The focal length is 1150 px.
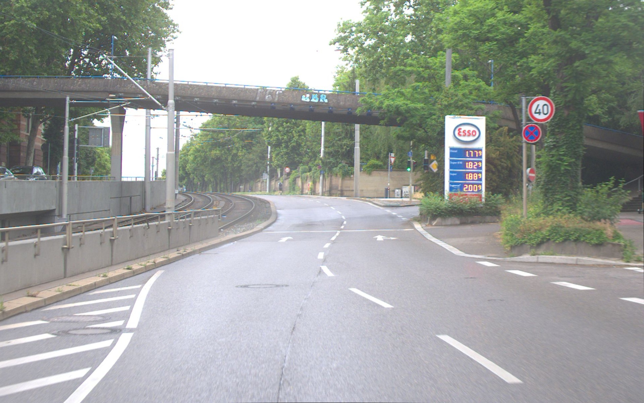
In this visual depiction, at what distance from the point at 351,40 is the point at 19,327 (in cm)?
5164

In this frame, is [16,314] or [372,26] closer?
[16,314]

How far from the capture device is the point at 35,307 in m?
14.6

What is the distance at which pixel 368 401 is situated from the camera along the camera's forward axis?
8262mm

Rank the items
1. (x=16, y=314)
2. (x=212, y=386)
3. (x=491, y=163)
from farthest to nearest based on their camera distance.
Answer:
(x=491, y=163) → (x=16, y=314) → (x=212, y=386)

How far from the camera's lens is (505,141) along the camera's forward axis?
5354 centimetres

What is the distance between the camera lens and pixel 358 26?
63447mm

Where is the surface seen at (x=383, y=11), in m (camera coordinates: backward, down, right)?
(-65.32, -10.46, 3.62)

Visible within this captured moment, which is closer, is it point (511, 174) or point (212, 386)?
point (212, 386)

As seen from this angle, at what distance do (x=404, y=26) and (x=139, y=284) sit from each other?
4527 centimetres

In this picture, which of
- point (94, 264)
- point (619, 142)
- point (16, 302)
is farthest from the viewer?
point (619, 142)

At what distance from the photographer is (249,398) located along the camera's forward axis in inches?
329

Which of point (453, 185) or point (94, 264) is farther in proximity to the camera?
point (453, 185)

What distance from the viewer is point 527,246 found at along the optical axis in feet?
81.5

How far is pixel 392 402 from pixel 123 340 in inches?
170

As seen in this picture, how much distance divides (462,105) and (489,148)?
2551mm

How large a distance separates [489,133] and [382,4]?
675 inches

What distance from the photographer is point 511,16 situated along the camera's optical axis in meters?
37.3

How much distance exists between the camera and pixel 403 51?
201 feet

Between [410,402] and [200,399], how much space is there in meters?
1.54

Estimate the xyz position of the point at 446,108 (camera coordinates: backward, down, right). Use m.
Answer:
(-52.91, -4.07, 5.81)

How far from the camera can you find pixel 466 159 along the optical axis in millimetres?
50704

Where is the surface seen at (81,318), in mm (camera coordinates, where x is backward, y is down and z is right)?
(-14049, 1472, -2918)
